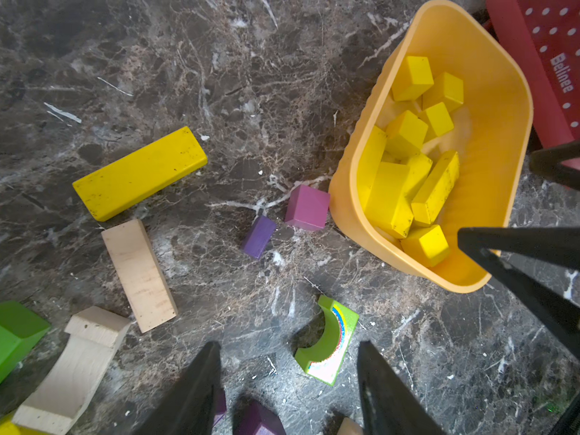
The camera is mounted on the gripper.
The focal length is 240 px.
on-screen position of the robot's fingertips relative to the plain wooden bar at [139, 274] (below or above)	below
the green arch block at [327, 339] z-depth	21.7 cm
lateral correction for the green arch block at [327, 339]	right
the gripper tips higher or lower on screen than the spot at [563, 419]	higher
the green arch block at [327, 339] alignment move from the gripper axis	3.5 cm to the right, 10.1 cm down
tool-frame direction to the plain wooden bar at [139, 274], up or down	down
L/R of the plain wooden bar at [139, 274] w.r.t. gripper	left
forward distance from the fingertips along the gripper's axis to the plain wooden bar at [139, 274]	7.9 cm
